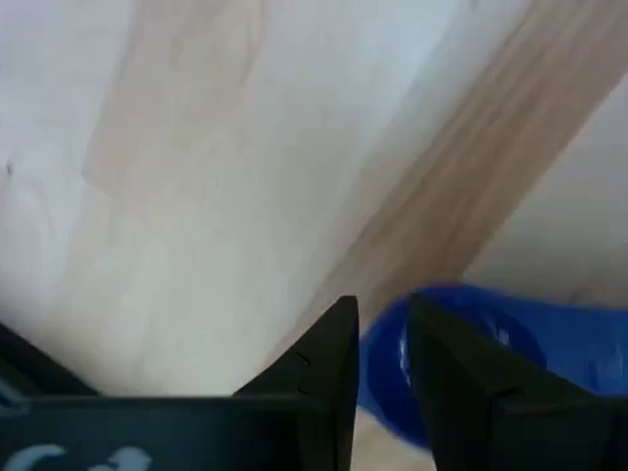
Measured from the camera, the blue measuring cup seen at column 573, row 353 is 11.5cm away.
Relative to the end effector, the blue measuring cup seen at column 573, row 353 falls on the right.
